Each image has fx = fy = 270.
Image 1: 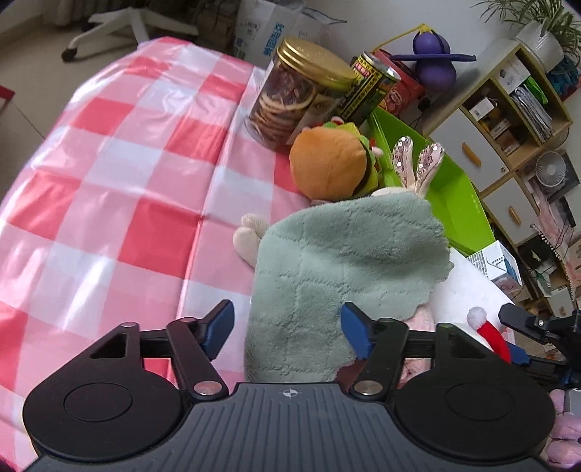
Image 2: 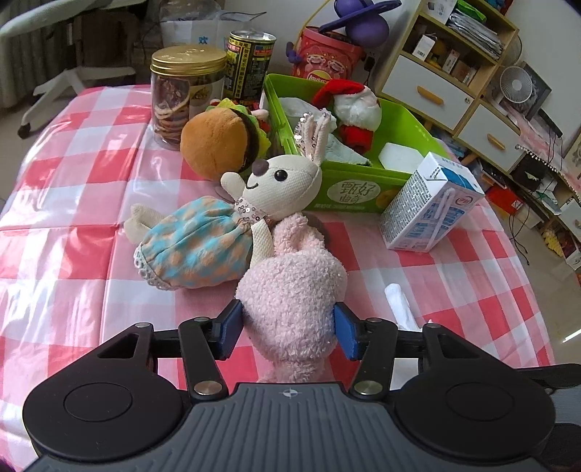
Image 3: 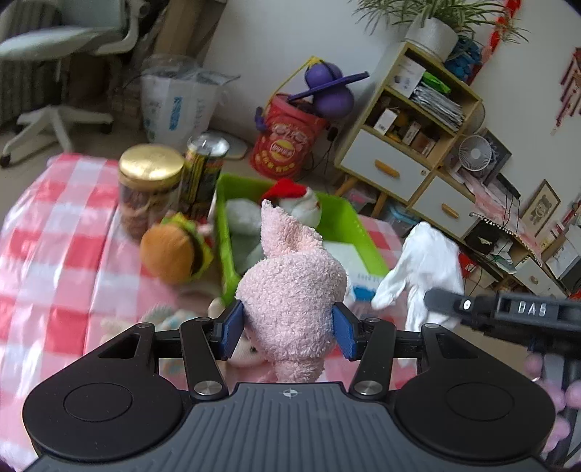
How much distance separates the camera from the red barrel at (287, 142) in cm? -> 108.3
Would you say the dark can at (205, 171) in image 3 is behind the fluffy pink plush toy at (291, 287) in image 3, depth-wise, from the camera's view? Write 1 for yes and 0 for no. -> 1
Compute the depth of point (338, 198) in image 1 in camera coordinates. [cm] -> 23.8
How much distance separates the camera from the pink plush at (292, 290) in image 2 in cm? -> 13.7
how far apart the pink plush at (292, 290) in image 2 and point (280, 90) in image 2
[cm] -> 30.9
